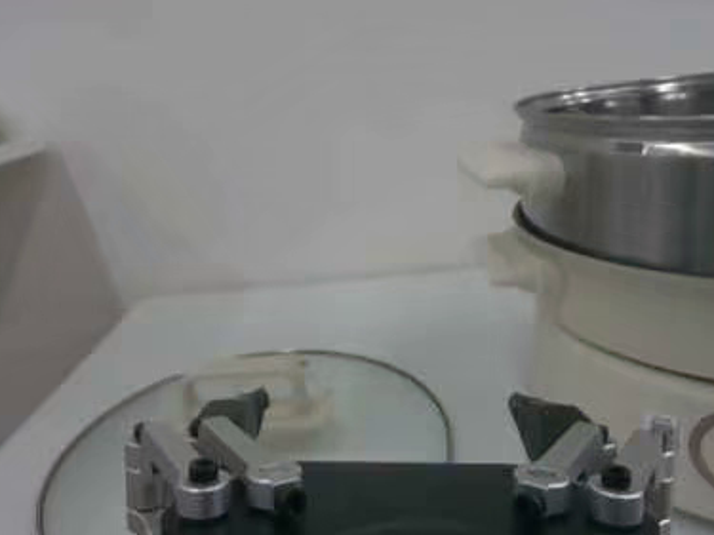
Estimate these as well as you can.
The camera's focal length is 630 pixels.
### What's the distance to point (63,227) from the camera position?
a) 34.1cm b) 115.4cm c) 51.2cm d) 76.9cm
d) 76.9cm

### How far is point (435,139) to point (368,324)?
a) 14.7cm b) 22.9cm
b) 22.9cm

### Of point (292,440) and point (126,0), which sits deeper in the scene?
a) point (292,440) b) point (126,0)
b) point (126,0)

### Which one is more in the foreground, point (105,419) or point (368,324)?
a) point (105,419) b) point (368,324)
a) point (105,419)

### depth of point (435,139)
a) 139.7cm b) 71.4cm
b) 71.4cm

### please estimate depth for point (482,452)
a) 29.2cm b) 19.6cm c) 43.6cm
c) 43.6cm

